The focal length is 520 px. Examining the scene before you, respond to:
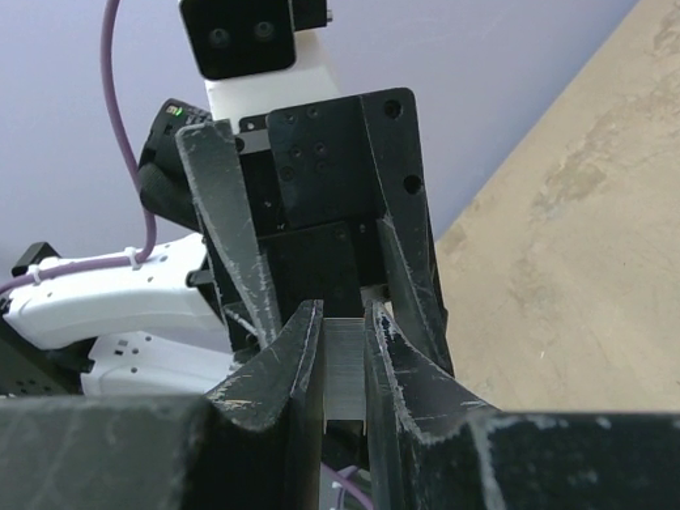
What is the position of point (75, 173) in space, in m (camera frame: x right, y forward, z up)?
(-0.336, 0.655, 0.104)

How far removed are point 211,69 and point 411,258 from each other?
114 mm

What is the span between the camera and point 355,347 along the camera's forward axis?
151 mm

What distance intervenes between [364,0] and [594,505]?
678mm

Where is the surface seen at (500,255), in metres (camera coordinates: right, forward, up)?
(0.189, 0.604, -0.001)

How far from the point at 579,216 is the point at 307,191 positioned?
0.412 m

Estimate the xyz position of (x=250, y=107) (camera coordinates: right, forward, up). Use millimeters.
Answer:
(-38, 218, 62)

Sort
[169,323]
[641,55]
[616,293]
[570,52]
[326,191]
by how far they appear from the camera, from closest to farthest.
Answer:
[326,191] → [169,323] → [616,293] → [641,55] → [570,52]

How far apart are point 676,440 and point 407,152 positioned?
0.174 metres

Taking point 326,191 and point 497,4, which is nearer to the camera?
point 326,191

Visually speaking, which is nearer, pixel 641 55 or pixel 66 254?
pixel 641 55

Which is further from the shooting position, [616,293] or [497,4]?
[497,4]

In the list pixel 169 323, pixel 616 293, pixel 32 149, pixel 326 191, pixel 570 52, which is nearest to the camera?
pixel 326 191

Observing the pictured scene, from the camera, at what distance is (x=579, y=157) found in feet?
1.886

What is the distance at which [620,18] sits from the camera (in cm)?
66.4

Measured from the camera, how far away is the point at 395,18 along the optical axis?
2.092 feet

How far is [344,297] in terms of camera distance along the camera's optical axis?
22.1cm

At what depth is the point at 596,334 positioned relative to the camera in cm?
43.9

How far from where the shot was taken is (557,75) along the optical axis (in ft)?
2.262

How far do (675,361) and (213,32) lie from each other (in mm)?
381

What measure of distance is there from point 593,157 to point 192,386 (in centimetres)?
47.6

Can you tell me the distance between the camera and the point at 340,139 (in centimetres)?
20.9

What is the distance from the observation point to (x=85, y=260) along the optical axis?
399 millimetres
